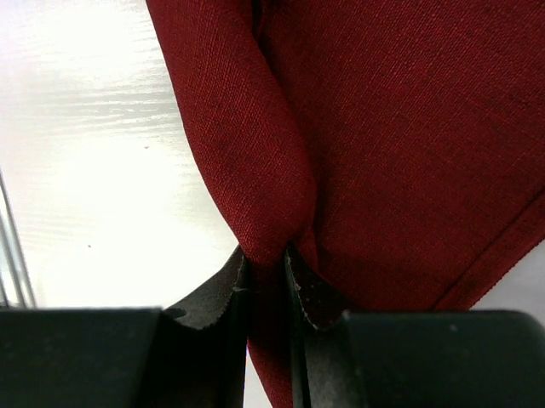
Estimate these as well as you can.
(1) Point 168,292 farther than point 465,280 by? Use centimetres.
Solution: ~8.5 centimeters
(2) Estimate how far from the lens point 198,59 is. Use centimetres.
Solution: ~12.5 centimeters
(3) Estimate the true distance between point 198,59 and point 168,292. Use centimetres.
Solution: ~14.2 centimeters
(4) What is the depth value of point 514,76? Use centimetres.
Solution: ~10.4 centimeters
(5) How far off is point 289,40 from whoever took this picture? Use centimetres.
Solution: ~13.1 centimeters
